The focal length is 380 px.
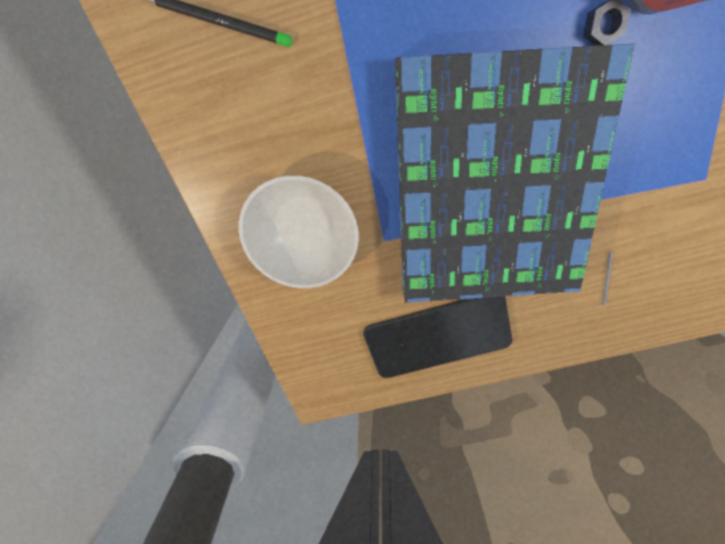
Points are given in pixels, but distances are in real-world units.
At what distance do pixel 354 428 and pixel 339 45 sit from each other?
5.776 feet

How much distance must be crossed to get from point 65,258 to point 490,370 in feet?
1.792

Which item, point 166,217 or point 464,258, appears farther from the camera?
point 166,217

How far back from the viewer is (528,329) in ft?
1.353

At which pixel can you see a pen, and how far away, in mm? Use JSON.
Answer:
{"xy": [218, 19], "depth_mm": 292}

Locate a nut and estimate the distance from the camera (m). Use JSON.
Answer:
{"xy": [617, 21], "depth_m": 0.282}

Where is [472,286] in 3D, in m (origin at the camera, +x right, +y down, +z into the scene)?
(0.107, 0.015, 0.355)

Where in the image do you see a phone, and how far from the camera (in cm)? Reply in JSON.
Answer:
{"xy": [439, 335], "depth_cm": 40.8}

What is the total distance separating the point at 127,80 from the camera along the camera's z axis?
1.046ft

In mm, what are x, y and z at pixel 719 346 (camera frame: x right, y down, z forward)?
(710, 148, 702)

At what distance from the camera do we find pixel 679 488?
0.511 meters

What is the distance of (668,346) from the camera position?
73.9cm

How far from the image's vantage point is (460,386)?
450mm

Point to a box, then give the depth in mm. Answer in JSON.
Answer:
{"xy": [503, 166], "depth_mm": 307}

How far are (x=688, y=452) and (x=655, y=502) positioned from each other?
4.32 inches

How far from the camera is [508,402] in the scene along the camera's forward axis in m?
0.738

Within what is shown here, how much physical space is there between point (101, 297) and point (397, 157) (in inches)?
18.00

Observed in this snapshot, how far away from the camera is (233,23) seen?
293 mm

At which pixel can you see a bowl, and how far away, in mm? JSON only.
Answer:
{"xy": [298, 232], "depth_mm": 365}

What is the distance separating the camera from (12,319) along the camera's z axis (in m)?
0.423
